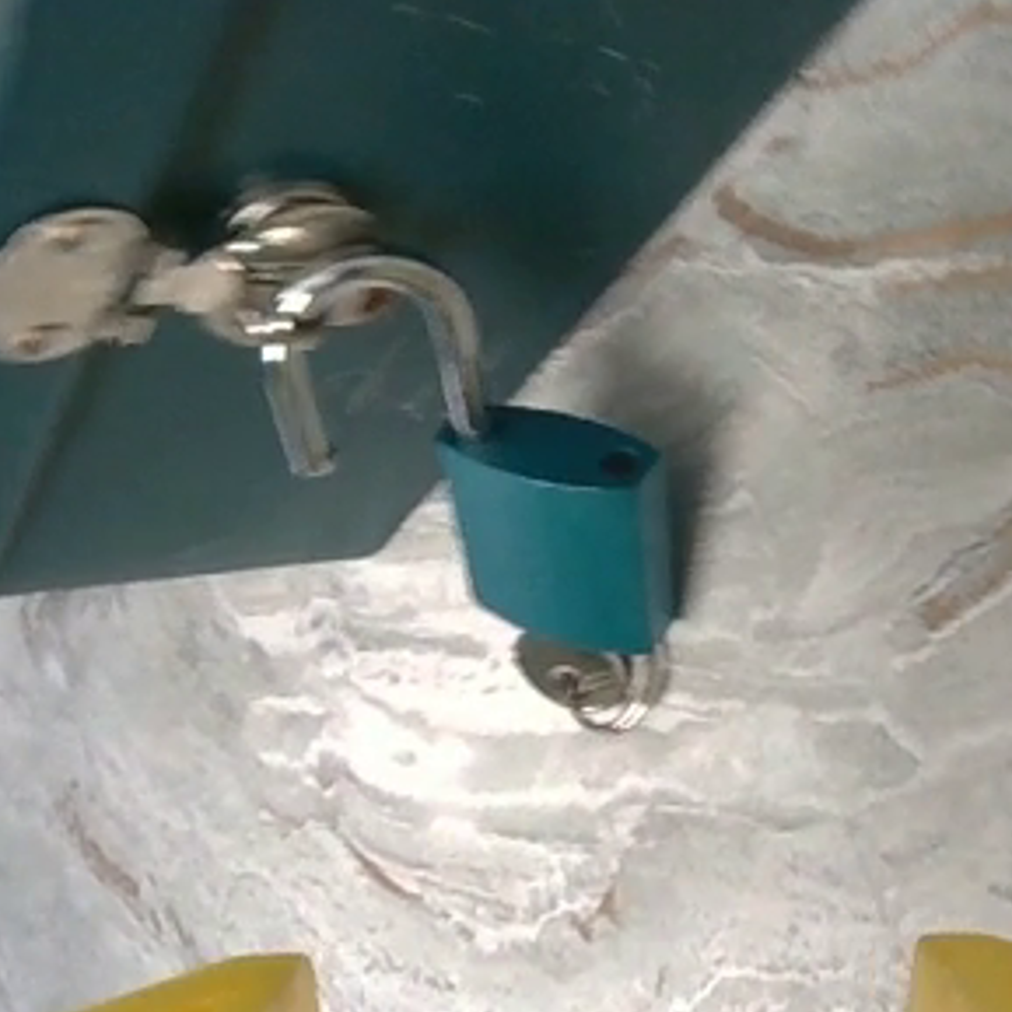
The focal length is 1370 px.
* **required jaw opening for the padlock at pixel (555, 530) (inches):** 1
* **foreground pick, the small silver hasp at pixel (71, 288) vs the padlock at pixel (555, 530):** small silver hasp
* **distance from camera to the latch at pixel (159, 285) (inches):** 5
